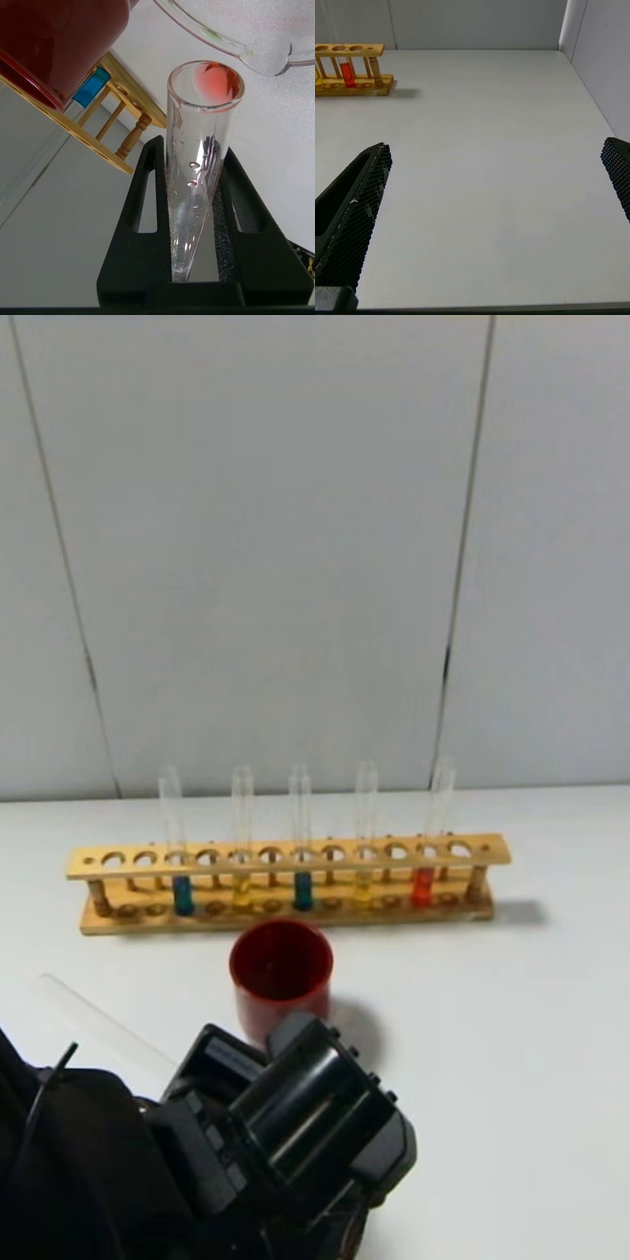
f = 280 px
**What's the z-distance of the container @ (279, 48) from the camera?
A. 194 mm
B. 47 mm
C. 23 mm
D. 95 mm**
D

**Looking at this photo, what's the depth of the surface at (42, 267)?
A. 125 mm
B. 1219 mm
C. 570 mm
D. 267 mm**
C

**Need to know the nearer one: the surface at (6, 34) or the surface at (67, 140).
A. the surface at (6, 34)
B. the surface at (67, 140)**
A

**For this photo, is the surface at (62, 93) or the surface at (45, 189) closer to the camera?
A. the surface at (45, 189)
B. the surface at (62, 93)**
B

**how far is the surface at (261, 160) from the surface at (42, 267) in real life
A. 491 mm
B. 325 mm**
A

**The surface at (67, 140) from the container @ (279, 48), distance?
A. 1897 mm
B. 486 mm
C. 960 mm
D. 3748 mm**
B

